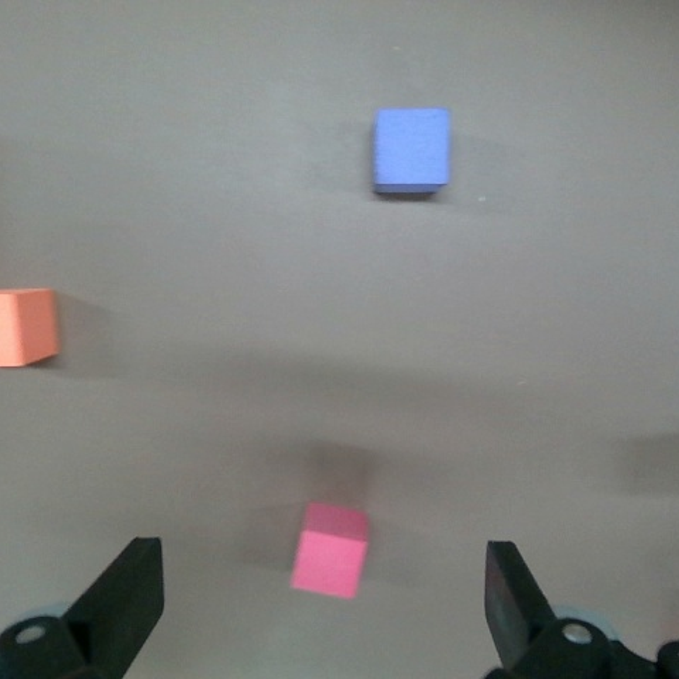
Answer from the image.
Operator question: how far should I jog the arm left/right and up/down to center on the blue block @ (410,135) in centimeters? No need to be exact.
Right 5cm, then up 21cm.
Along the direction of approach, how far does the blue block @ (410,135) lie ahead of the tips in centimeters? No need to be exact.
Roughly 29cm.
